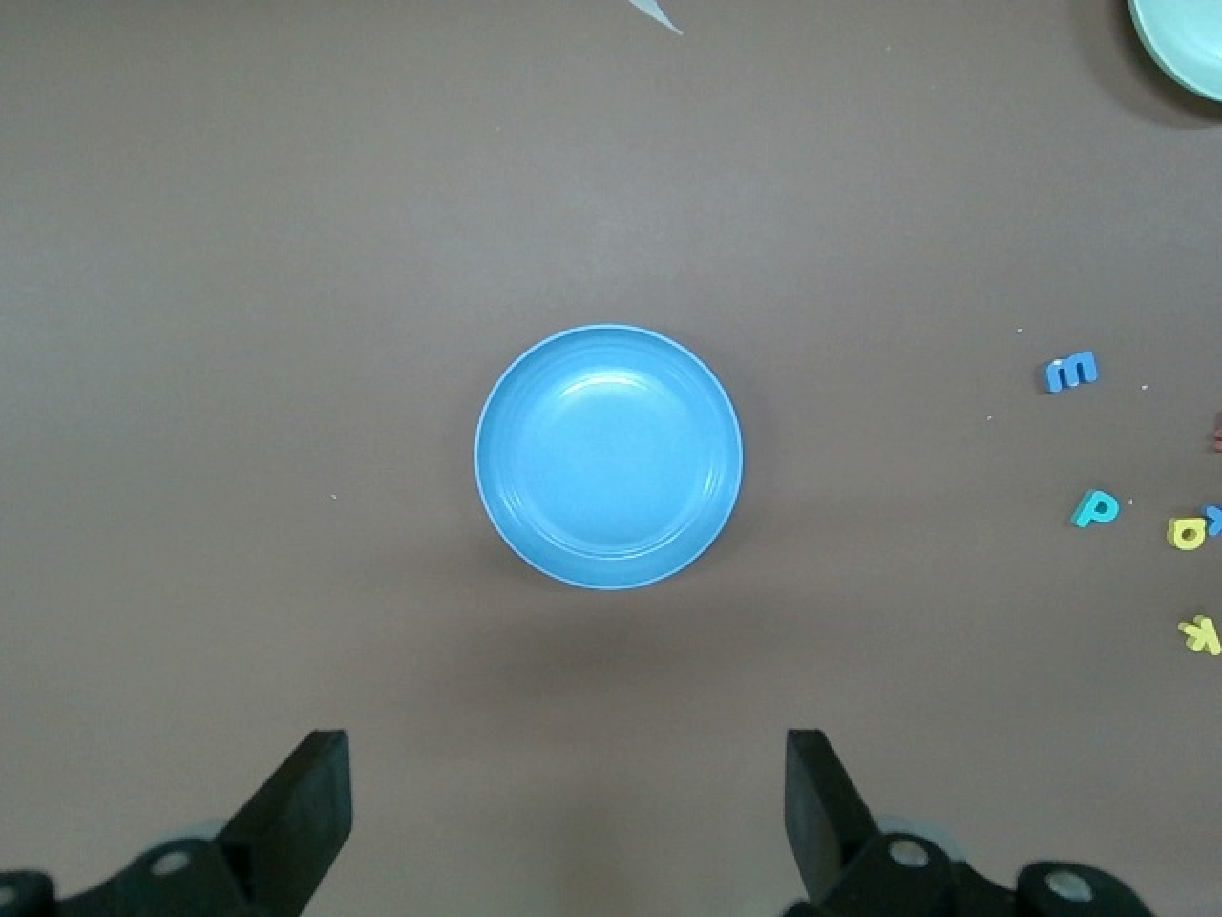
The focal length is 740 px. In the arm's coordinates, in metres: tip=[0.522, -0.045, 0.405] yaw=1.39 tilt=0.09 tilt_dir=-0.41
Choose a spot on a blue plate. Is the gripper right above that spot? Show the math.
Blue plate: at (608, 440)
Spot straight below the gripper: (613, 457)
Error right in the image ≈ -0.004 m
Error up in the image ≈ 0.013 m
Image right, in the arm's axes = (cos(yaw), sin(yaw)) = (cos(1.39), sin(1.39)) = (0.180, 0.984)
Image up, in the arm's axes = (-sin(yaw), cos(yaw)) = (-0.984, 0.180)
Move = error right * image right + error up * image up = -0.004 * (0.180, 0.984) + 0.013 * (-0.984, 0.180) = (-0.014, -0.002) m
Goal = tip + move = (0.522, -0.045) + (-0.014, -0.002) = (0.508, -0.047) m
Distance to move = sqrt((-0.014)^2 + (-0.002)^2) = 0.014 m
Lined up (within 0.02 m)? 0.014 < 0.02, so yes
